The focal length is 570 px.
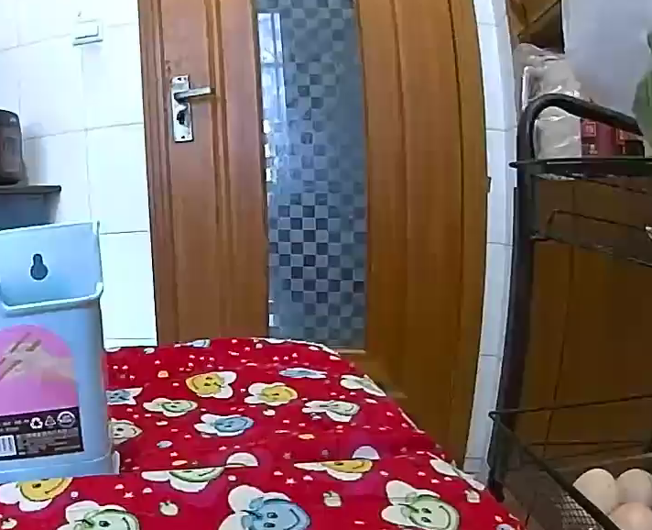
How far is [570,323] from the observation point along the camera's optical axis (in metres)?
0.965

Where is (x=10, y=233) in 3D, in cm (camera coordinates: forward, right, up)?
(28.0, -17.1, 2.6)

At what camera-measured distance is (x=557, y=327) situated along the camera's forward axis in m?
1.024

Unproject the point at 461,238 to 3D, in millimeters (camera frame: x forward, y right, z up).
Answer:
(1443, 354, 82)

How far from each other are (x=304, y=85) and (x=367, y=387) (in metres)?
1.133

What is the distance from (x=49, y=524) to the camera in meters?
0.202

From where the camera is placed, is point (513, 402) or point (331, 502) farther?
point (513, 402)

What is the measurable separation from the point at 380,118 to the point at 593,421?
88.1cm

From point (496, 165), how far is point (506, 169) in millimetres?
27

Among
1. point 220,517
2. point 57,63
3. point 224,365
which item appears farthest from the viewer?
point 57,63

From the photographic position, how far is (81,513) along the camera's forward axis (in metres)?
0.210

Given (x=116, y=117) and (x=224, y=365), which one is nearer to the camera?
(x=224, y=365)

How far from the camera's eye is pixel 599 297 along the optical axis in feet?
2.870

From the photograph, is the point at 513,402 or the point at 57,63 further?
the point at 57,63

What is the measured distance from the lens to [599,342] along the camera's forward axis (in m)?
0.863

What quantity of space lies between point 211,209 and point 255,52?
0.434m

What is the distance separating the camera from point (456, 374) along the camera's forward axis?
147.3 cm

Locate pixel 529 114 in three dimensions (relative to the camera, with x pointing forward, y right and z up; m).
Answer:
(0.441, 0.173, 0.133)

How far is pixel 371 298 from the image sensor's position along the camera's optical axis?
1.459 m

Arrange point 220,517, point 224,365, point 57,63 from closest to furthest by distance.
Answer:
1. point 220,517
2. point 224,365
3. point 57,63

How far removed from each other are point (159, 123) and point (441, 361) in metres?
0.950

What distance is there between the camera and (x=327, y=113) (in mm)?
1415

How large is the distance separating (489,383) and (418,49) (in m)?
0.885
